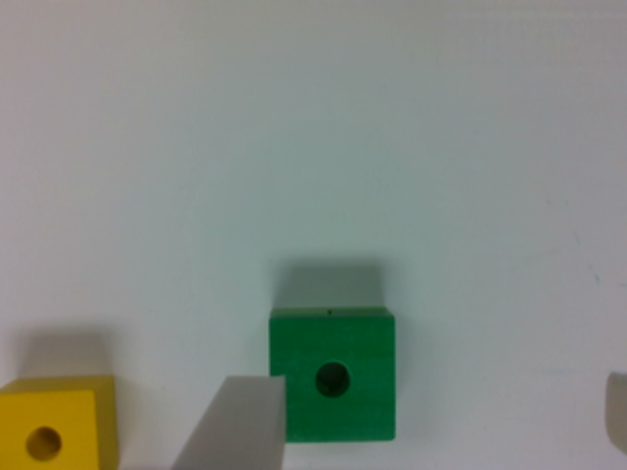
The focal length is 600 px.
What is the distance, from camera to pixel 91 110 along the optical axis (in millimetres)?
287

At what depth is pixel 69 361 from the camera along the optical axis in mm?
294

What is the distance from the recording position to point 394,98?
0.957 feet

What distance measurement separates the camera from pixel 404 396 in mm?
300

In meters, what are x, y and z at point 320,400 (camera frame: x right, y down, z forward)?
(0.003, 0.074, 0.269)

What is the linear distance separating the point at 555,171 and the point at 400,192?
77mm

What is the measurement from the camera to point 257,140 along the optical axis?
0.290m

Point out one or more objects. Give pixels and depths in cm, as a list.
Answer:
- green block [334, 376]: 28.3 cm
- smaller yellow block [55, 427]: 27.2 cm

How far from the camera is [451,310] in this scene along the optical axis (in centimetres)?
29.8

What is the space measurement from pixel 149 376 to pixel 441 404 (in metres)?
0.145

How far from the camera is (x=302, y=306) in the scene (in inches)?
11.64

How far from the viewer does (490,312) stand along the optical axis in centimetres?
29.9

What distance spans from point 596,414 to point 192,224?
0.727ft

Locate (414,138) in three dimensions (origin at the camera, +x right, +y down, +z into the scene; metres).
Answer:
(0.049, -0.047, 0.293)

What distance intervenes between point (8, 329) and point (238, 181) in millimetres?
131
